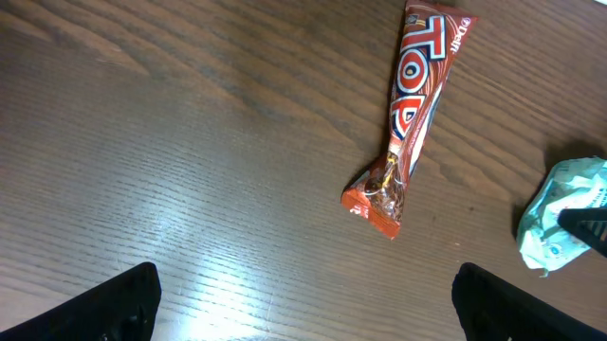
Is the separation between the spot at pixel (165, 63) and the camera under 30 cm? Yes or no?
Yes
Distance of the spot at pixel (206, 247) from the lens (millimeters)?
Close to 246 mm.
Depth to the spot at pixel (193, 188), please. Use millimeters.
Close to 235 mm.
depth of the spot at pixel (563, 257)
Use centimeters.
Looks like 28.6 cm.
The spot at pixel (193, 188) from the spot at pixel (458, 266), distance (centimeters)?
The distance is about 25.3 cm.
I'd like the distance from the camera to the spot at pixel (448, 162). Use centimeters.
Estimated at 26.9 cm.
